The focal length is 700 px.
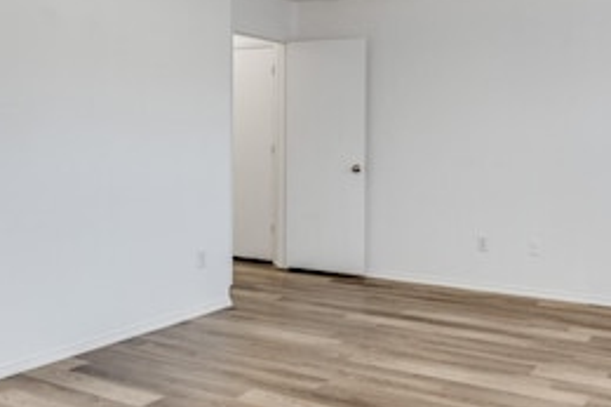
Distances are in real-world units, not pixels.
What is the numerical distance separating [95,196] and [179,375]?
116 centimetres

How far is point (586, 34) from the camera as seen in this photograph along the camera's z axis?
16.5ft

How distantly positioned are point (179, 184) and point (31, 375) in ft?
4.92

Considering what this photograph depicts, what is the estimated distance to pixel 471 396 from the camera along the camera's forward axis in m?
3.42

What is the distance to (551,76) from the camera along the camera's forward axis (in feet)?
17.1

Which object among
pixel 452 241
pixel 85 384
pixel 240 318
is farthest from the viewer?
pixel 452 241

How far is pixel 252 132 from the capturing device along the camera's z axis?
23.5 feet

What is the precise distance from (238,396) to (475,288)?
2815 mm

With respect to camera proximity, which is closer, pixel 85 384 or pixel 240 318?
pixel 85 384

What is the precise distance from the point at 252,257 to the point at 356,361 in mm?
3339

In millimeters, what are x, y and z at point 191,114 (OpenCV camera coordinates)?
(-772, -623, 4778)

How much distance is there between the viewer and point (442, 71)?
5.71m

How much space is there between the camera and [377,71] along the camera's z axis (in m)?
6.06

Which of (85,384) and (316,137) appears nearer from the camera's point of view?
(85,384)

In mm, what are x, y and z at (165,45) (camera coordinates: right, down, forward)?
(-908, -1041, 4538)

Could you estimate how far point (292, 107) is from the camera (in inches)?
252

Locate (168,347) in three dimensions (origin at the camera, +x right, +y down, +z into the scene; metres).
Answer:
(-0.81, 0.84, 4.26)

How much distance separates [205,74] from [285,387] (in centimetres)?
231

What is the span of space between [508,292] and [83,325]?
3.20 metres

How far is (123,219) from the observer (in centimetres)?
432

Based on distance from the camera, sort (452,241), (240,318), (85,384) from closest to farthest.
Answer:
(85,384) → (240,318) → (452,241)

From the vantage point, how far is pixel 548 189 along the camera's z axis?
17.4ft
